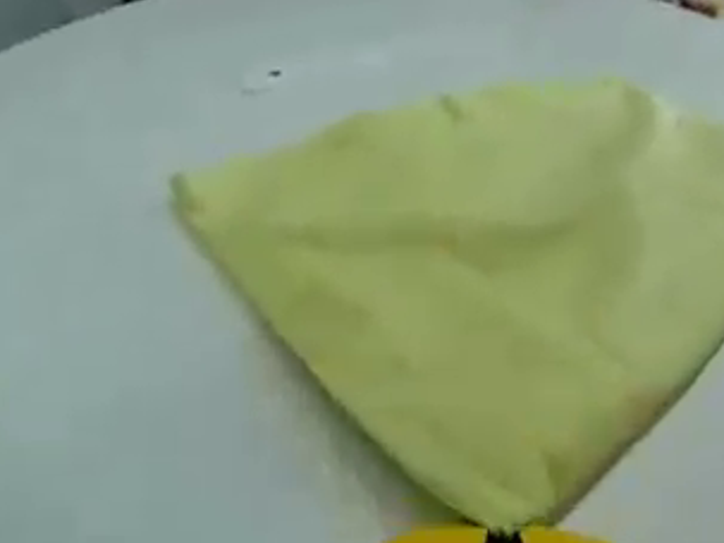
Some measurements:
the surface at [218, 101] depth estimate: 34 centimetres
the surface at [557, 154] depth estimate: 26 centimetres
the surface at [426, 510] depth estimate: 12 centimetres
the surface at [91, 336] depth estimate: 18 centimetres
the surface at [373, 101] depth estimate: 32 centimetres
